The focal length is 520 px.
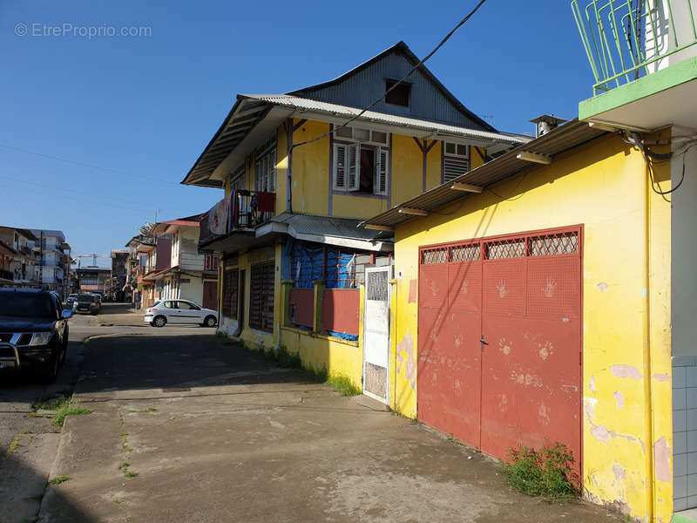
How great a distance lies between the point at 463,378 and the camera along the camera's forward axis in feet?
21.0

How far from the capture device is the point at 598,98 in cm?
399

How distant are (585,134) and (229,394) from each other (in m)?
7.50

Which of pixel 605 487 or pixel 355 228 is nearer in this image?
pixel 605 487

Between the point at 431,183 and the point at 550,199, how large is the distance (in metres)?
10.7

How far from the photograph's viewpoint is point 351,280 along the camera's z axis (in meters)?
10.7

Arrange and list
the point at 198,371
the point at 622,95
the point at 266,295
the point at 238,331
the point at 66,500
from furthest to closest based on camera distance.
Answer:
the point at 238,331 → the point at 266,295 → the point at 198,371 → the point at 66,500 → the point at 622,95

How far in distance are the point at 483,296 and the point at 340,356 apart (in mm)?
4776

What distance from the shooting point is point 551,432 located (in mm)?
5000

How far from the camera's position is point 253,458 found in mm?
5930

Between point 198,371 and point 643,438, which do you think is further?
point 198,371

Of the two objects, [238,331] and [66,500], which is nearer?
[66,500]

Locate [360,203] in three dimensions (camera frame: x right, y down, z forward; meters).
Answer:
(0.34, -1.65, 14.83)

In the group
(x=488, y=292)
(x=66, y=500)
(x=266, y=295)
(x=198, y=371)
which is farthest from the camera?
(x=266, y=295)

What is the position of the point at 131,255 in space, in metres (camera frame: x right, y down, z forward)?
(-31.29, -0.82, 74.81)

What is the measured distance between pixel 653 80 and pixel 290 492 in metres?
4.54

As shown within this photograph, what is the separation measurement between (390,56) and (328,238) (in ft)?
29.2

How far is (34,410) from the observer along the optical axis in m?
8.13

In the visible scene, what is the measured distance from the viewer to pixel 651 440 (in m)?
4.06

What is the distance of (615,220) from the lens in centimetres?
450

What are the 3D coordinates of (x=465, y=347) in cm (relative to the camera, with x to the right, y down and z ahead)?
(144, 105, 638)

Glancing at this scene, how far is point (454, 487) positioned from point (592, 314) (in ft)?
6.94

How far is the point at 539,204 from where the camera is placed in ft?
17.7
